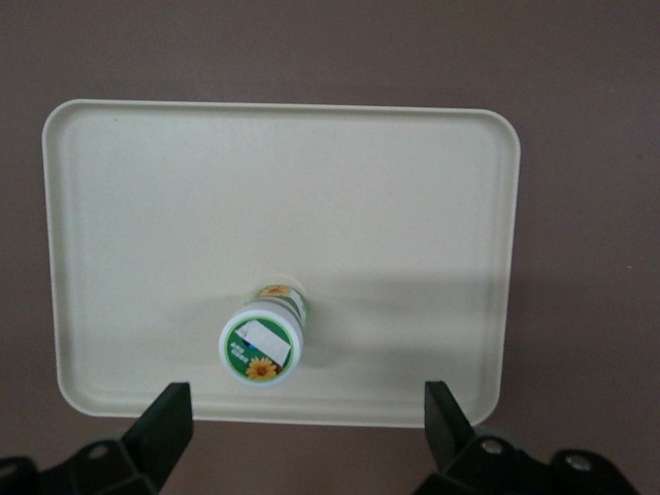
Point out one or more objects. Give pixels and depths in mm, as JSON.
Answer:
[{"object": "tray", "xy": [360, 206], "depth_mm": 332}]

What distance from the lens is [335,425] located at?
35.2 centimetres

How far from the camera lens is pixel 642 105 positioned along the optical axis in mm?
321

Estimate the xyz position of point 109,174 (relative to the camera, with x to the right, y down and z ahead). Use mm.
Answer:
(-188, -61, 330)

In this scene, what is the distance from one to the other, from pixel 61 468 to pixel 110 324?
0.282 meters

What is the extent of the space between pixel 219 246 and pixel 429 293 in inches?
7.23

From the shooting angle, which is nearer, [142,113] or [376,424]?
[142,113]

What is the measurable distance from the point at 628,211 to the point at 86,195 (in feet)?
1.502

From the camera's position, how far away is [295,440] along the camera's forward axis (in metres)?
0.360

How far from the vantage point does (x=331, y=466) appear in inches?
14.29

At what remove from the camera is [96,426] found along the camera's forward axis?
14.15 inches

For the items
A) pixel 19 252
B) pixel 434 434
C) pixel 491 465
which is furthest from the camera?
pixel 19 252

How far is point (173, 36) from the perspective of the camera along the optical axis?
1.041 feet

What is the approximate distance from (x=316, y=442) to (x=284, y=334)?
15.7 cm

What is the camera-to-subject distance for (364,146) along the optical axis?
12.83 inches

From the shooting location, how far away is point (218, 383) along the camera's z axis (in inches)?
13.85

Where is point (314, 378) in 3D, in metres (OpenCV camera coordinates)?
(-0.018, 0.116, 0.351)

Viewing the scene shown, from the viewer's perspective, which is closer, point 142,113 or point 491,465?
point 491,465
